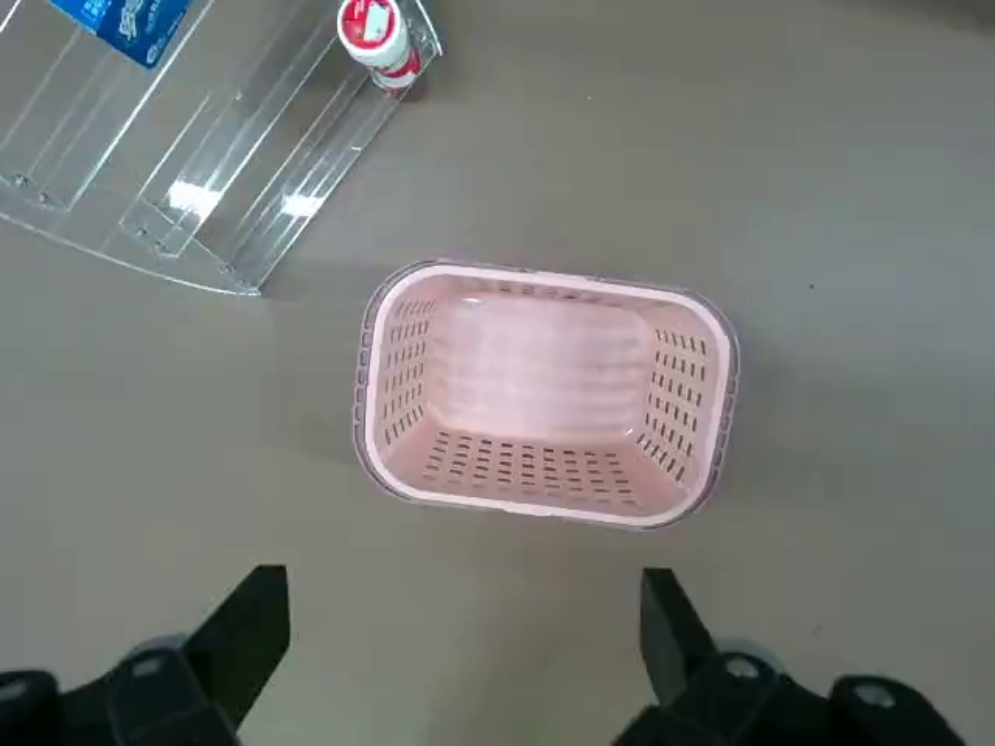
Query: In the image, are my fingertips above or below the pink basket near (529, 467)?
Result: The fingertips appear below the pink basket near (529, 467) in the image.
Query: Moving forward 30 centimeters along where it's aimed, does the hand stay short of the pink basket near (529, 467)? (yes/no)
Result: yes
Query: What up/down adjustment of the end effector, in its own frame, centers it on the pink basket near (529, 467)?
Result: Shift 8.8 centimeters down.
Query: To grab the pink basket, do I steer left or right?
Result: Pretty sure it's right.
